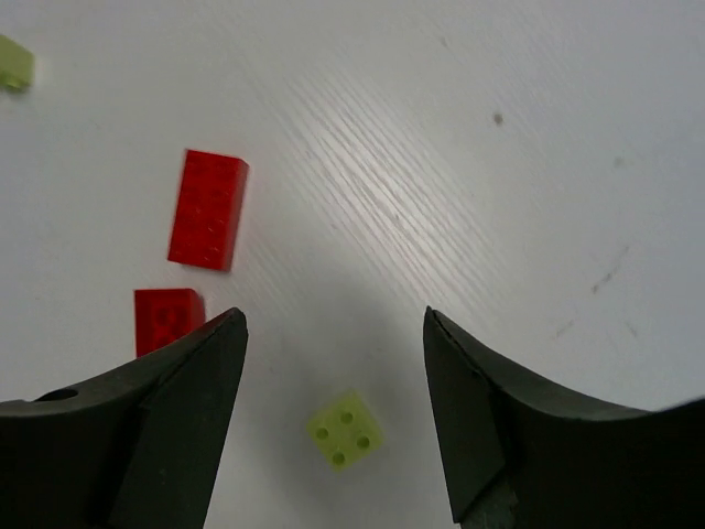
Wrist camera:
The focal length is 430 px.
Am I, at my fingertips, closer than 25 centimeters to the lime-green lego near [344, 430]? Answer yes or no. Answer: Yes.
